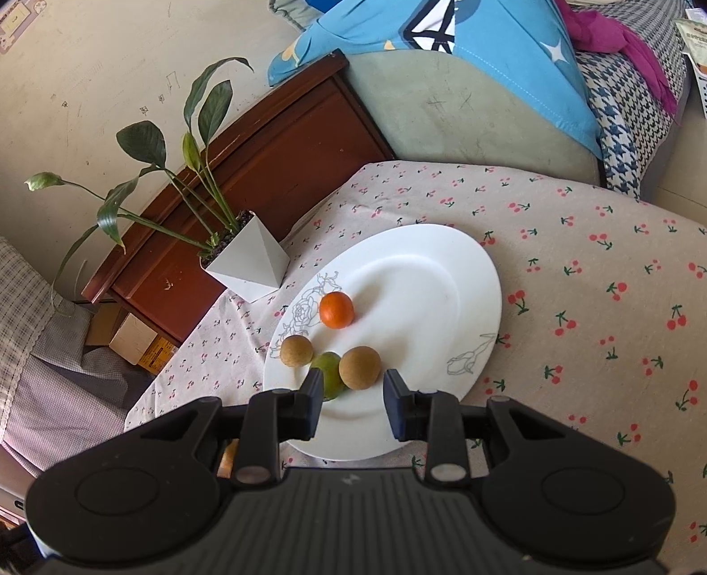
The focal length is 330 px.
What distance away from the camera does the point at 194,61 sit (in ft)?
1.985

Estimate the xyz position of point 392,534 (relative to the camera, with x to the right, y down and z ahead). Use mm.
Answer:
(6, 38, 41)

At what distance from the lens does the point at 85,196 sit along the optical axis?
60.9 cm

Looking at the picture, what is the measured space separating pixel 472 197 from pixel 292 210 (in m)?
0.271

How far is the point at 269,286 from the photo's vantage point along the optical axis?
1.295ft

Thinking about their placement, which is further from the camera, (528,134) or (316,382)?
(528,134)

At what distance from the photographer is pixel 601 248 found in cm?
17.8

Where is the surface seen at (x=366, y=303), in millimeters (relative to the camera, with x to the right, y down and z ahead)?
(11, 13, 280)

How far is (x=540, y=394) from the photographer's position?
155 millimetres

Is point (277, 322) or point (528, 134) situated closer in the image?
point (528, 134)

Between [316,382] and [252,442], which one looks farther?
[316,382]

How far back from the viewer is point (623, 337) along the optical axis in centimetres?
14.0

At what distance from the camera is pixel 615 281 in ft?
0.526

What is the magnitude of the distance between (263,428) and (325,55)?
47.3 cm

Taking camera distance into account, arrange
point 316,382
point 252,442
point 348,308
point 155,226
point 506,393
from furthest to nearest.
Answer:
point 155,226 → point 348,308 → point 506,393 → point 316,382 → point 252,442

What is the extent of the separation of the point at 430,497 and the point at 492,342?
0.142 meters

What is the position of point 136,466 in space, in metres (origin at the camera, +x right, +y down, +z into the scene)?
(-0.043, 0.036, 0.049)

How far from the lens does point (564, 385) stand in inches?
5.87

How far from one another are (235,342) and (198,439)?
0.333 meters

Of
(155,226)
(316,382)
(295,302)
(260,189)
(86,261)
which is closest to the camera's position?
(316,382)

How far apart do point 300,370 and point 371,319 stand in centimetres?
7.2

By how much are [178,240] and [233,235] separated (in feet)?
0.337

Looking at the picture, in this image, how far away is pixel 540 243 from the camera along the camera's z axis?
0.212m
